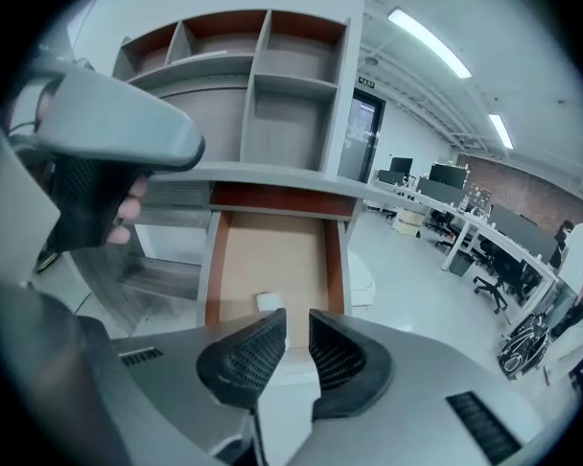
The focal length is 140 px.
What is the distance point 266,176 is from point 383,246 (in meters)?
2.085

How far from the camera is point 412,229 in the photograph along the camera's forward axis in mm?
2238

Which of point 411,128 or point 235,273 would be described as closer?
point 235,273

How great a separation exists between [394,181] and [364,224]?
110.4 cm

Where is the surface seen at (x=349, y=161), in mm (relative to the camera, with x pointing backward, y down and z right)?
(-3062, -1686, 1344)

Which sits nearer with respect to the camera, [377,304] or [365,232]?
[377,304]

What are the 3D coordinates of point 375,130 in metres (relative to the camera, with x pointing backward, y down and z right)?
(-2.662, -2.387, 1.910)

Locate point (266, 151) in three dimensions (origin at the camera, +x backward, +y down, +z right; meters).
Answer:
(-0.508, -0.307, -0.098)

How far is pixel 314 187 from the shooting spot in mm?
144

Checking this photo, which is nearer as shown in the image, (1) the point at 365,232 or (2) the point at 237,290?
(2) the point at 237,290

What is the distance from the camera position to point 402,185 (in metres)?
2.226

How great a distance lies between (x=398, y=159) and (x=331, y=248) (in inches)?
132.76

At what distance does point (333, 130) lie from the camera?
15.04 inches

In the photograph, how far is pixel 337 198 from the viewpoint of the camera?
0.216 meters

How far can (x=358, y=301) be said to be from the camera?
1.398 feet

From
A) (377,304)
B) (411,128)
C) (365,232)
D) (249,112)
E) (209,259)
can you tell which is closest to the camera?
(209,259)

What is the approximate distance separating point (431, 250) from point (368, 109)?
3199mm

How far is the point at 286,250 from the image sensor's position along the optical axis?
0.810 ft

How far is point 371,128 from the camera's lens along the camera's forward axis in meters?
2.652

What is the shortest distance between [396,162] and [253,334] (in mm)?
3556

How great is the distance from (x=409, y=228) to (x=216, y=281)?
3.086 m

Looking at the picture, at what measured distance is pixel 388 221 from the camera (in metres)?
3.000

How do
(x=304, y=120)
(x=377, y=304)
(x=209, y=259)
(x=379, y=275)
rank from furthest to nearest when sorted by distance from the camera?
(x=379, y=275) > (x=377, y=304) > (x=304, y=120) > (x=209, y=259)
